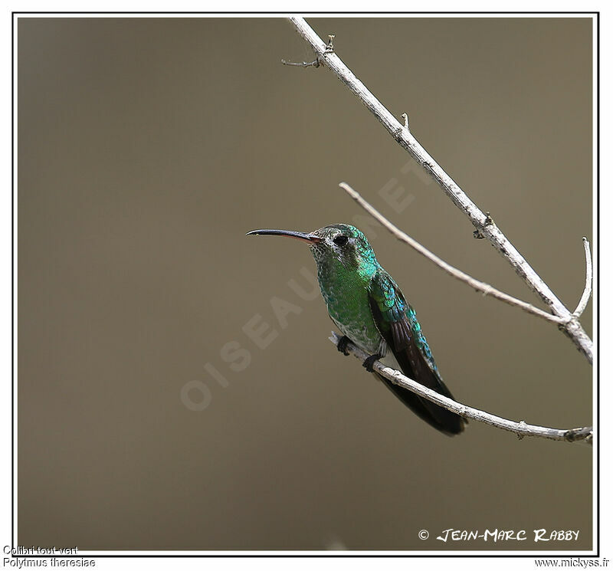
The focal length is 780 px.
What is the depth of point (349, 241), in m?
0.231
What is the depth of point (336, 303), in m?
0.239
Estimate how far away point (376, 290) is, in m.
0.237
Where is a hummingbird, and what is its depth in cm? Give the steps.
Position in the image: (374, 316)
Endpoints: (316, 230), (455, 434)
Size in pixels = sqrt((455 - 316)**2 + (434 - 230)**2) = 247 px
Real size ~ 7.5 cm
Distance from the camera = focal length * real size / size in pixels = 780 * 7.5 / 247 = 23.7 cm
